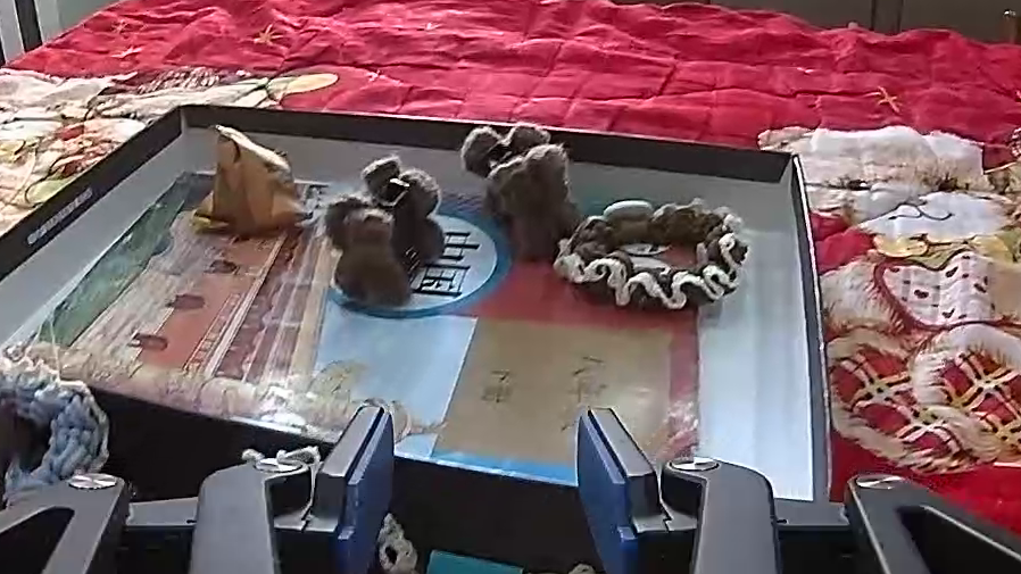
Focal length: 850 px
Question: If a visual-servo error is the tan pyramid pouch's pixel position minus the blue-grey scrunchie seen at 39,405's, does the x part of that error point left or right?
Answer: Right

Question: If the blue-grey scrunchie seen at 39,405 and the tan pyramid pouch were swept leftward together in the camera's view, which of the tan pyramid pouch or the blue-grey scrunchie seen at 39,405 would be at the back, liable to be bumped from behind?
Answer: The tan pyramid pouch

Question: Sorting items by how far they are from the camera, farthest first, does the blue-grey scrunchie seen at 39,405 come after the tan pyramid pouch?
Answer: Yes

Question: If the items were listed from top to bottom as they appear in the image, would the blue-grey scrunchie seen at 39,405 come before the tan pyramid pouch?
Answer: No

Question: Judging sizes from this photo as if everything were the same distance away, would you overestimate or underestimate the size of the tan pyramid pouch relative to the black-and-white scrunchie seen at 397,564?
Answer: Underestimate

